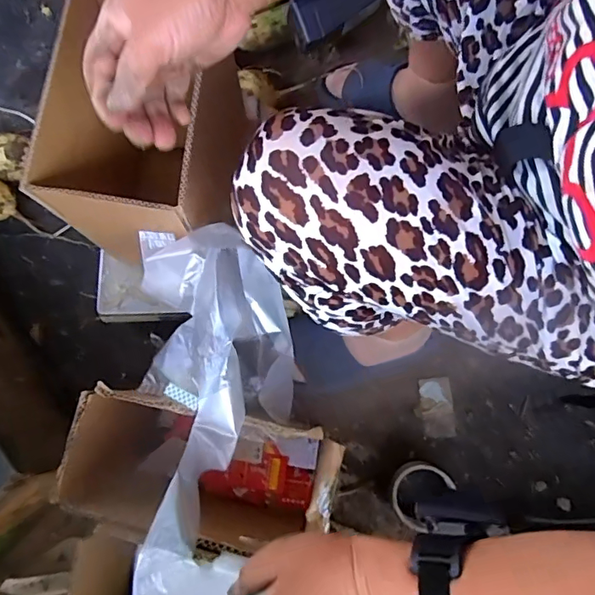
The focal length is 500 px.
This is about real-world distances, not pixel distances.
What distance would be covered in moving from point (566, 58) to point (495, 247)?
125 millimetres

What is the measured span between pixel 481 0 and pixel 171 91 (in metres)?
0.294

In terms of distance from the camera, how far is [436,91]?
70.6 cm

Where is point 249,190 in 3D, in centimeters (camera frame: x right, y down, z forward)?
(-3.5, -7.7, 35.6)

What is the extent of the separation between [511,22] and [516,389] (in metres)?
0.489

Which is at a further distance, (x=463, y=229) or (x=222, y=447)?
(x=222, y=447)

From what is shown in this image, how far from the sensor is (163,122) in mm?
368

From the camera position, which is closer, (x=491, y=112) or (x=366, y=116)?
(x=366, y=116)

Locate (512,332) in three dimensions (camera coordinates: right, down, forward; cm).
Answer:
(16.9, 2.7, 40.0)

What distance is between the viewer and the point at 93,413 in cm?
53.2

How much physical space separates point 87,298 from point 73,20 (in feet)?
1.385

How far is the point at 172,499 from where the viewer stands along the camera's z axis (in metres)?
0.475

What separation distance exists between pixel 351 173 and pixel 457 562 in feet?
0.902

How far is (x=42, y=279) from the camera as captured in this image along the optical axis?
80.2 cm

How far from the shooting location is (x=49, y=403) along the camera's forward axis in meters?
0.713

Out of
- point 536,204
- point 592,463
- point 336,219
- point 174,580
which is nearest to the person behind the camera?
point 336,219

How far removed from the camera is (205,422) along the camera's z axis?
500mm

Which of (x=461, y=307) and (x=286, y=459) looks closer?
(x=461, y=307)

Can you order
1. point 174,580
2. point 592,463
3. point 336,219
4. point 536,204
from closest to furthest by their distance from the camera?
point 336,219 → point 536,204 → point 174,580 → point 592,463

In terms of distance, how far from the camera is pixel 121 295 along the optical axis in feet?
2.253

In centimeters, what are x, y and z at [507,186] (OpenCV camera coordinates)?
(16.1, -8.6, 38.8)

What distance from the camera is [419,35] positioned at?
0.596m

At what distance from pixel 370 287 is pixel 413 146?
107 millimetres
